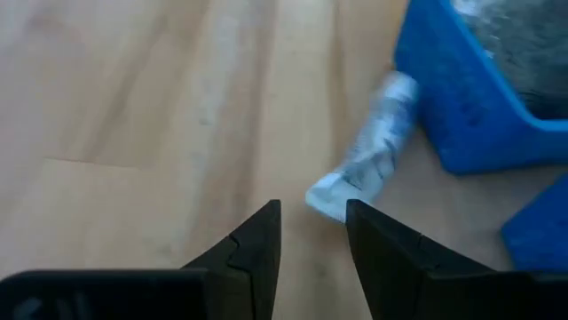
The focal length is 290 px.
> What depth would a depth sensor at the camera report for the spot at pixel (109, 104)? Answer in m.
0.146
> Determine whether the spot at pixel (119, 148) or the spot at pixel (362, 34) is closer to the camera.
spot at pixel (119, 148)
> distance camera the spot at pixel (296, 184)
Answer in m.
0.139
